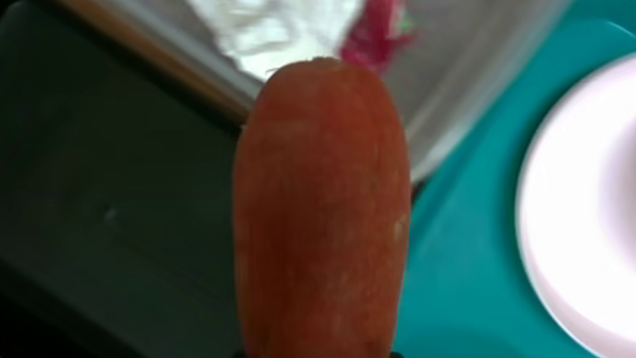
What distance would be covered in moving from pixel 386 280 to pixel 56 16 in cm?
31.3

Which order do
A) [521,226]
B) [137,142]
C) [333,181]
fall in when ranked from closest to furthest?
[333,181] → [521,226] → [137,142]

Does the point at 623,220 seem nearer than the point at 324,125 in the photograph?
No

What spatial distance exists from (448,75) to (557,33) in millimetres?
71

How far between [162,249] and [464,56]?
0.721 ft

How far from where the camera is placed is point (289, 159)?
0.069m

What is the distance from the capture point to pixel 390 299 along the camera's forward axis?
0.076 meters

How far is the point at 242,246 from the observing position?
0.246 feet

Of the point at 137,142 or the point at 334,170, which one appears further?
the point at 137,142

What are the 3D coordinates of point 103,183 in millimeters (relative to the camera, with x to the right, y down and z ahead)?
(-135, 3, 301)

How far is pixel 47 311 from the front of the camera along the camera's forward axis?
11.75 inches

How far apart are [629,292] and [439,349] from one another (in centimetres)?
11.9

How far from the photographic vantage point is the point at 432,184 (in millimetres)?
281

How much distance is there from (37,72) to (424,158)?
25.4cm

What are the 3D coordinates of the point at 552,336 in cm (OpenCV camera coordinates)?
(14.4, 9.7, 28.7)

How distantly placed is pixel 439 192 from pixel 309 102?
22.7 centimetres

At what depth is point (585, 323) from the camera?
28.0 centimetres

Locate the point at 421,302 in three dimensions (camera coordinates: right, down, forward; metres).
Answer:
(0.064, 0.077, 0.292)

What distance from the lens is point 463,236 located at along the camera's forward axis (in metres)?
0.292

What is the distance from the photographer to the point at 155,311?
0.972 feet

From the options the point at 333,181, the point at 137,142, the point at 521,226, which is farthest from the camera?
the point at 137,142

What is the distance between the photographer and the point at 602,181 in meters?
0.286
